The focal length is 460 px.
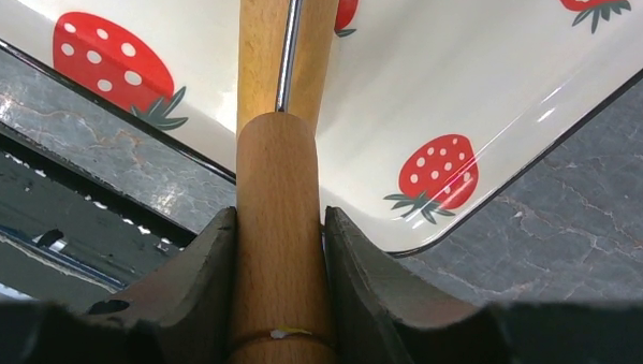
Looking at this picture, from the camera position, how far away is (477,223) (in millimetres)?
322

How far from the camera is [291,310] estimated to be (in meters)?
0.109

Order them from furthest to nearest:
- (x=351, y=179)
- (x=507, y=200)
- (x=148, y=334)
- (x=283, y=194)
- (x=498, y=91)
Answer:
(x=507, y=200) > (x=351, y=179) > (x=498, y=91) > (x=283, y=194) > (x=148, y=334)

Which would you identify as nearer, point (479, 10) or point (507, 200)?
point (479, 10)

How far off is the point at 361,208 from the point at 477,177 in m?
0.074

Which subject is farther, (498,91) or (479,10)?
(498,91)

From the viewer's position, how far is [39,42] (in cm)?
22.6

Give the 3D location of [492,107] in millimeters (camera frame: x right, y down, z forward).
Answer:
(95, -42, 266)

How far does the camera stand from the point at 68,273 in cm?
32.7

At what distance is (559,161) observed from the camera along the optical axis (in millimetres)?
294

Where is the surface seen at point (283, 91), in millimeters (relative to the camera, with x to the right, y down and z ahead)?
(-14, -32, 165)

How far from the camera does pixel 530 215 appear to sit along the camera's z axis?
0.319m

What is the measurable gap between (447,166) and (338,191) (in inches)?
2.67

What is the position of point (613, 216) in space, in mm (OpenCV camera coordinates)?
(194, 23, 323)

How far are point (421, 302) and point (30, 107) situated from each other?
0.264 meters

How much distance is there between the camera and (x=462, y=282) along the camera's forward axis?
0.356 metres

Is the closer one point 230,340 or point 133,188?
point 230,340

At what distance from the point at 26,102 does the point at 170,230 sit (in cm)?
12.0

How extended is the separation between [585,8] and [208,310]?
24.5cm

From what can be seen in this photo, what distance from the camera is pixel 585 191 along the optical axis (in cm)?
30.9

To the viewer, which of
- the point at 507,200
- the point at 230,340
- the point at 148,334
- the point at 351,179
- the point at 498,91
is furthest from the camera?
the point at 507,200

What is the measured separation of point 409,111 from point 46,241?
0.259 m

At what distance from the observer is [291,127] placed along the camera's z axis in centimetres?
15.2
